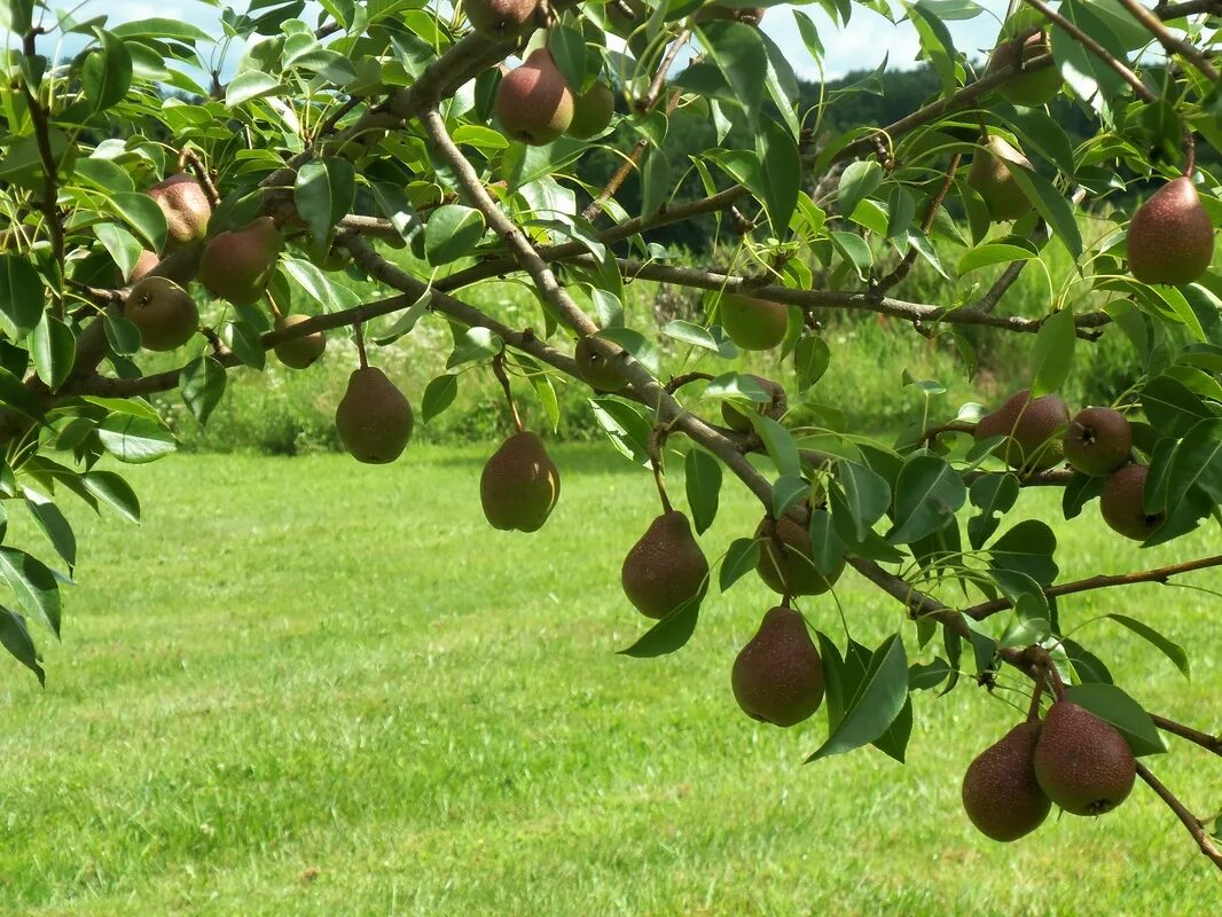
1. I'm about to grab the ripe pear at <1005, 786>. How wide is it? Report lengths in metres.
0.06 metres
2. how big is the green leaf at <871, 702> lengthwise
Report lengths in metres.
0.09 metres
